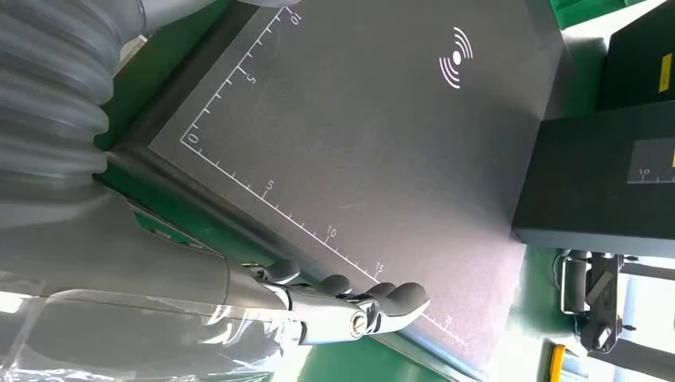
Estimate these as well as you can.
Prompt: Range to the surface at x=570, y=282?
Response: roughly 503 mm

